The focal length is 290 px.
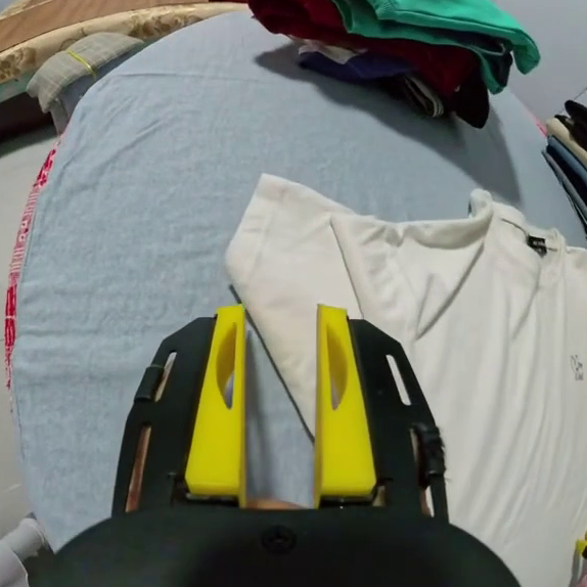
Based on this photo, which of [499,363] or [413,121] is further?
[413,121]

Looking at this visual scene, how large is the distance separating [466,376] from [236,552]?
27.3 cm

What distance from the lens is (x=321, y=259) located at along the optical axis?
9.55 inches

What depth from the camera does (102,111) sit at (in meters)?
0.240

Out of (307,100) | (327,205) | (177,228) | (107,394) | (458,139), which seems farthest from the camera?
(458,139)

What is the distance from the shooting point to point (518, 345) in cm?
28.0

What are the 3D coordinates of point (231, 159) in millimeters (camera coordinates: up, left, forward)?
(130, 58, 258)

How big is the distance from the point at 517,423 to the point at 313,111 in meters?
0.434

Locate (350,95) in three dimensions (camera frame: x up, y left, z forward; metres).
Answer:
(0.276, -0.081, 0.347)

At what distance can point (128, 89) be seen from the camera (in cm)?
25.9

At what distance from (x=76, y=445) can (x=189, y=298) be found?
0.139m

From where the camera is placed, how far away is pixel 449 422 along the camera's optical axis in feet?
0.729

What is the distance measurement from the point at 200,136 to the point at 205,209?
92 mm

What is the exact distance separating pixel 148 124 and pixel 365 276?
0.870 feet

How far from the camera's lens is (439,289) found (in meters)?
0.264

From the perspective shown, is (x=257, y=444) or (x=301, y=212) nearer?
(x=257, y=444)

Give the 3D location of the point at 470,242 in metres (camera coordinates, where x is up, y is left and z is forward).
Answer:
(0.062, -0.210, 0.303)

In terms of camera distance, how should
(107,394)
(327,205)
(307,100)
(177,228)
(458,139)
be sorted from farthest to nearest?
(458,139) > (307,100) > (327,205) > (177,228) > (107,394)

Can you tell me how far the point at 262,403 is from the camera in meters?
0.194

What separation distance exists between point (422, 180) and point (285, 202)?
0.190 m

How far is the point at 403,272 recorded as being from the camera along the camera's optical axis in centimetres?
25.6

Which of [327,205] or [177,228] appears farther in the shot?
[327,205]

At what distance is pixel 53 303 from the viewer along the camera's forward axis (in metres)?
0.173
